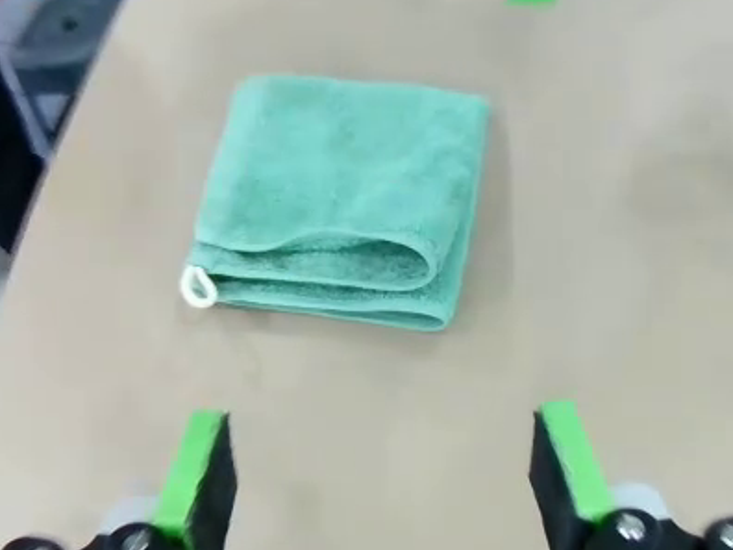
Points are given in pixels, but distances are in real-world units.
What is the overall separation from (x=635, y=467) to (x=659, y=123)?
0.820 feet

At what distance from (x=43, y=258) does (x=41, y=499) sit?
0.578ft

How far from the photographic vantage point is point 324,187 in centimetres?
43.9

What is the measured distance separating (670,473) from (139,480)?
0.305 m

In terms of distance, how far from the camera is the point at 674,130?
0.445m

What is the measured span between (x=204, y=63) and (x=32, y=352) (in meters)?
0.267

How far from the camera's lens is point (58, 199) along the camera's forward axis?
47.8 centimetres

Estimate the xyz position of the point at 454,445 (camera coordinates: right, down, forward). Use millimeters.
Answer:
(48, 95, 363)

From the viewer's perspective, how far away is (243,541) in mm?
350

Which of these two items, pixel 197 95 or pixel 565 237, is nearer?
pixel 565 237

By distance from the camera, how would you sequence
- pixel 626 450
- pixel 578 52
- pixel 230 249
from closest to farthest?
pixel 626 450, pixel 230 249, pixel 578 52

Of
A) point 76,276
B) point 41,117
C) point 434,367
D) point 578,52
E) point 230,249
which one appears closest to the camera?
point 434,367

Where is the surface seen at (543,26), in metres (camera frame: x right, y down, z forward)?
(0.142, -0.199, 0.504)

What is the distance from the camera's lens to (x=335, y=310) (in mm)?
396

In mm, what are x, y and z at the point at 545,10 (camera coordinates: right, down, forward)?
(147, -218, 514)

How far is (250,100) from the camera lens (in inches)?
18.30

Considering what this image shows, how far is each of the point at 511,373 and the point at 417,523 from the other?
10.1 cm

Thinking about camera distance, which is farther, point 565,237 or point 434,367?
point 565,237

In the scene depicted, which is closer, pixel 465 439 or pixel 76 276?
pixel 465 439

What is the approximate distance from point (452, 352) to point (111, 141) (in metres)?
0.312

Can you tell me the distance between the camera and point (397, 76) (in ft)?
1.616

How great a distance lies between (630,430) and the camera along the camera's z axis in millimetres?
354

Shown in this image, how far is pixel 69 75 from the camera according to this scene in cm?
127.1
